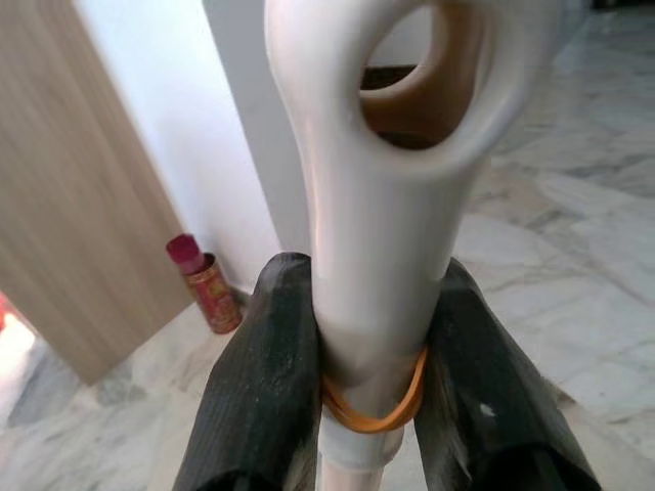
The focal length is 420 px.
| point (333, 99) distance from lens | 6 centimetres. |
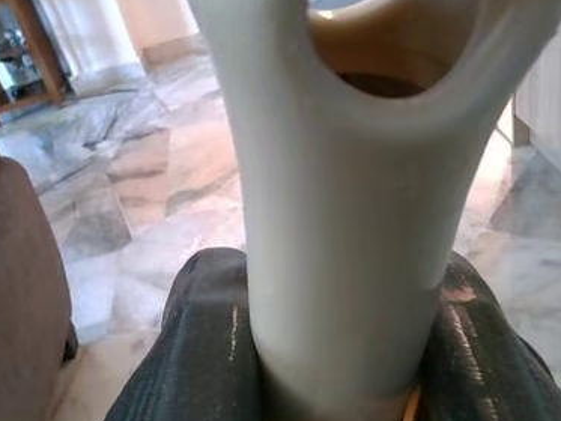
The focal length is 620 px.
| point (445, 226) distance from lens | 6 centimetres. |
